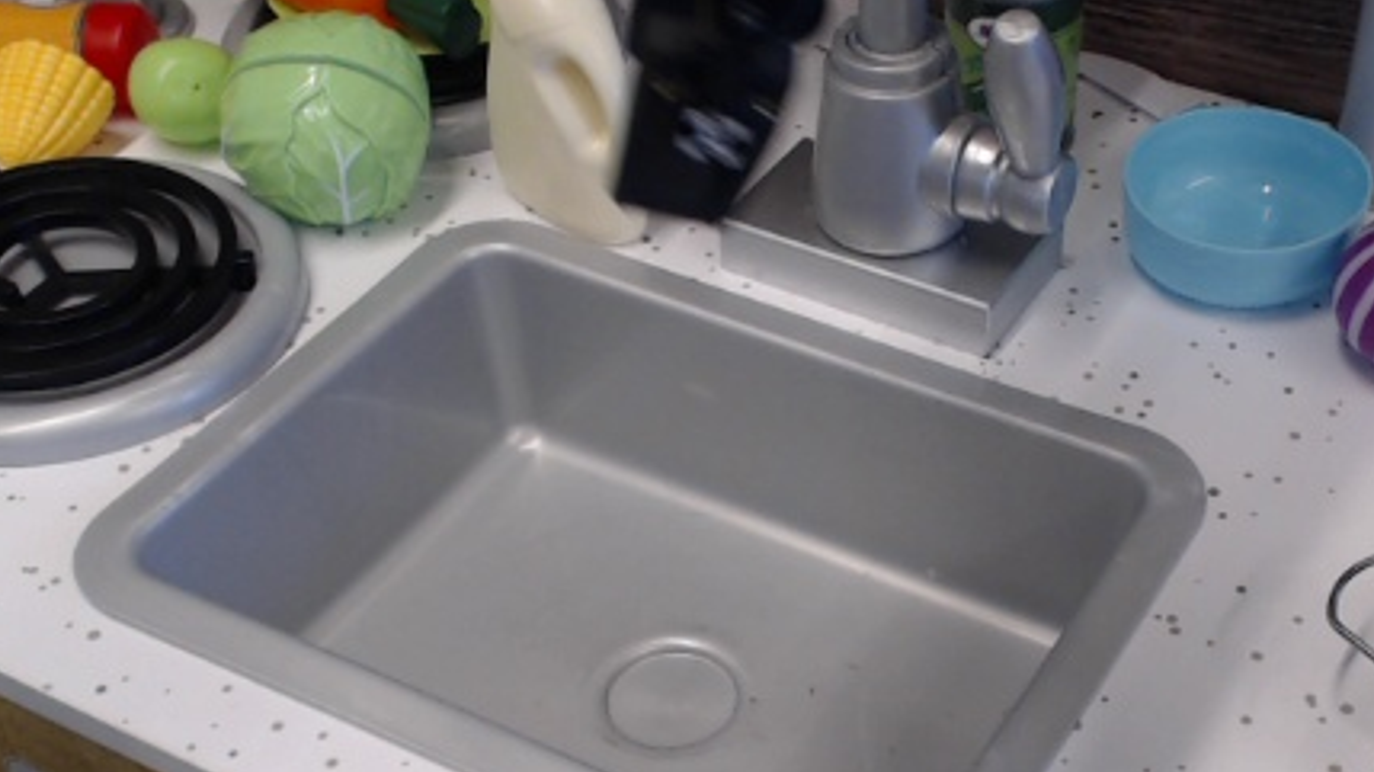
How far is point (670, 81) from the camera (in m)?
0.366
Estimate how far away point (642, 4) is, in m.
0.437
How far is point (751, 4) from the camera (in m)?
0.355
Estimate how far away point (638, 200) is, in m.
0.399
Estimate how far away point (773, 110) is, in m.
0.372
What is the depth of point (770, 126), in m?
0.376
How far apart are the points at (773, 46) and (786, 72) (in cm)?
1.9
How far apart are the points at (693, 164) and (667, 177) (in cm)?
0.7
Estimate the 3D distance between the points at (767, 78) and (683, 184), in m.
0.042
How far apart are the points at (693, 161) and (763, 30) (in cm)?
4.9
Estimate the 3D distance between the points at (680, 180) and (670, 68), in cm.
4.0
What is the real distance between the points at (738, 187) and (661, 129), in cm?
2.3
